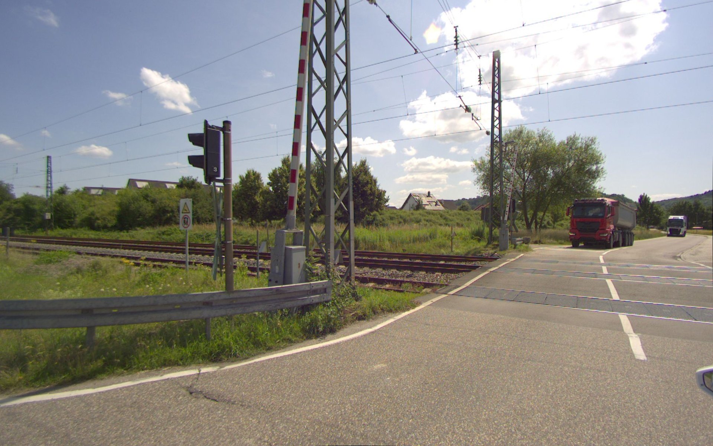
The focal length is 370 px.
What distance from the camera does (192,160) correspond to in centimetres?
463

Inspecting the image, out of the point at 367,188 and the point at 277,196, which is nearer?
the point at 277,196

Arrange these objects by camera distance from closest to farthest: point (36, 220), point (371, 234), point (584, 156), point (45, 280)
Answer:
point (45, 280) < point (371, 234) < point (584, 156) < point (36, 220)

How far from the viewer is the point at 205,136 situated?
4.72m

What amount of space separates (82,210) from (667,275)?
7242cm

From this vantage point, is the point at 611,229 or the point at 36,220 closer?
the point at 611,229

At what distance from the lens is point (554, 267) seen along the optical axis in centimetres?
1263

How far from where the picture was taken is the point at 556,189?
131ft

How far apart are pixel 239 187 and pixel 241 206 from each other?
2.74m

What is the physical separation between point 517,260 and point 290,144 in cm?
1214

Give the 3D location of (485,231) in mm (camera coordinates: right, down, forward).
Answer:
(8342, 350, 24075)

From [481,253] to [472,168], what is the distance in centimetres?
2812

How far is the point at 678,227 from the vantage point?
71111 mm

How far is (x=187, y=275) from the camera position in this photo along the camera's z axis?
9016 millimetres

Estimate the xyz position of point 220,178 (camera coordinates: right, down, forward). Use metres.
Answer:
(-1.90, -0.61, 5.02)

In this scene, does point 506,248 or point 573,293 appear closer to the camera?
point 573,293

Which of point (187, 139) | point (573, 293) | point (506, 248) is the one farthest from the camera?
point (506, 248)

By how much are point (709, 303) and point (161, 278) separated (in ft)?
39.8

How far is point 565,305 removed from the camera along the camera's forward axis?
732 centimetres

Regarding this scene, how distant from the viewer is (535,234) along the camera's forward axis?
34892mm

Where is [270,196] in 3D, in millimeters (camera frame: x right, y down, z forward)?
(-9762, -3083, 40365)

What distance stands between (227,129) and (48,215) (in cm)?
6150

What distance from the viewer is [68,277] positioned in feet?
36.3
